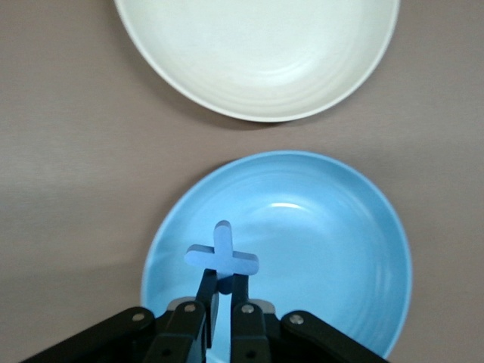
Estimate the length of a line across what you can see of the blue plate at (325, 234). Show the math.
True size ≈ 18.7 cm
Opposite edges: (163, 221), (410, 265)
Apparent size = √((410 - 163)² + (265 - 221)²) = 251 px
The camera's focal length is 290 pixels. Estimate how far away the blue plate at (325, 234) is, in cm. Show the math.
Depth = focal length × true size / apparent size = 290 × 18.7 / 251 = 21.6 cm
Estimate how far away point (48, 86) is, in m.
0.200
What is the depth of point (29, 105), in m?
0.199
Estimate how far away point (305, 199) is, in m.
0.226
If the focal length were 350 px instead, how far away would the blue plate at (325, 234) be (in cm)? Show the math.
Depth = focal length × true size / apparent size = 350 × 18.7 / 251 = 26.1 cm
